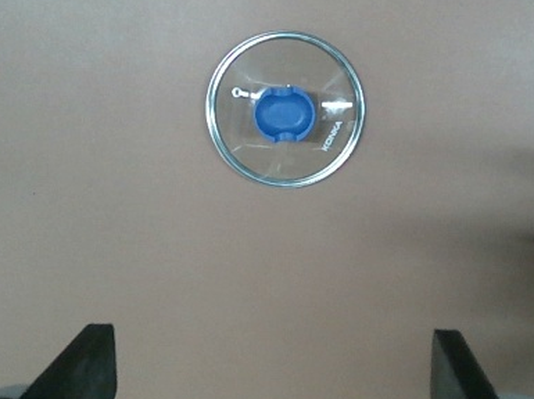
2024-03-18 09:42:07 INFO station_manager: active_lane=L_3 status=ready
please estimate depth for the lid at (x=325, y=130)
Tell me briefly. Estimated at 59.8 cm.
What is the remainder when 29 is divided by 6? The remainder is 5.
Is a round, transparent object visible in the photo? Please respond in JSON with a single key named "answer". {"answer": "yes"}
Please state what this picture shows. The picture shows a clear, round lid with a blue central knob on a plain beige surface, with two dark gripper fingers at the lower edge.
Hey, how wide's the lid at (x=325, y=130)? Tell me briefly. 17.7 cm or so.
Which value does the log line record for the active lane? The value is L_3.
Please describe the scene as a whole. A round, transparent lid with a shiny rim and a blue knob at its centre rests on a plain, brownish-beige surface. Two dark gripper fingers extend into view from the lower corners. A soft shadow falls across the right side of the surface.
